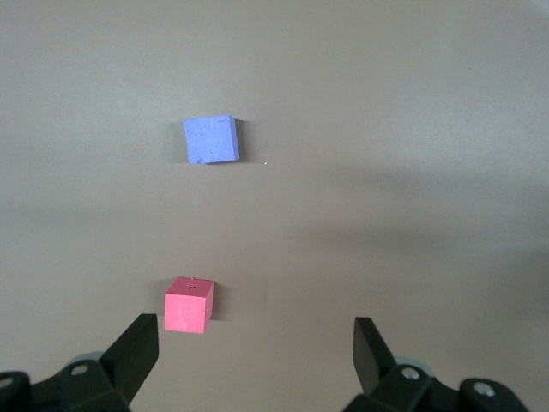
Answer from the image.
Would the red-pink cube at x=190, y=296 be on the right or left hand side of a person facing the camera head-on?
right
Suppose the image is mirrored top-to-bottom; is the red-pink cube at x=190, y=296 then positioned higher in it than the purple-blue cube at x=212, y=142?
yes
